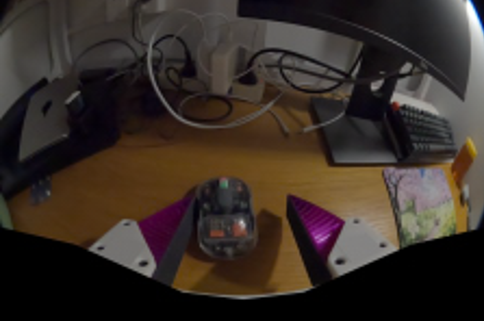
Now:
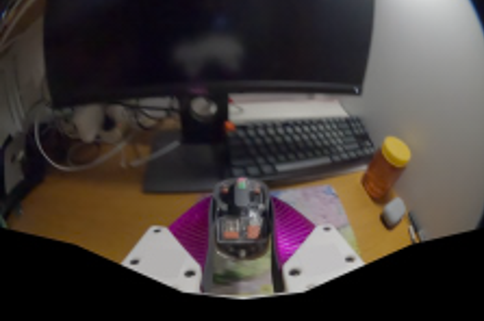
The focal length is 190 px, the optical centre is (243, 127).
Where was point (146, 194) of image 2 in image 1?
[336, 165]
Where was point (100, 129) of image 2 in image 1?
[236, 82]
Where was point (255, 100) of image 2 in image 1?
hidden
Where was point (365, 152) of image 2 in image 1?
[453, 147]
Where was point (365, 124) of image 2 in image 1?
[451, 126]
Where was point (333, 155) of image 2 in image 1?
[444, 144]
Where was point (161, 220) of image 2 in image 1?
[362, 194]
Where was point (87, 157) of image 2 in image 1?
[214, 115]
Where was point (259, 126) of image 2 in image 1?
[412, 111]
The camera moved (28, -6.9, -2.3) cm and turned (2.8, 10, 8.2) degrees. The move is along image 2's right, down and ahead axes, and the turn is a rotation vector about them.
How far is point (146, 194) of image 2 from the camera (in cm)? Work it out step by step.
In image 1: (336, 165)
Lens distortion: too large to triangulate
Depth ≈ 30.5 cm
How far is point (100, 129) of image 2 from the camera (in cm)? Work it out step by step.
In image 1: (236, 82)
Lens distortion: too large to triangulate
Depth ≈ 38.9 cm
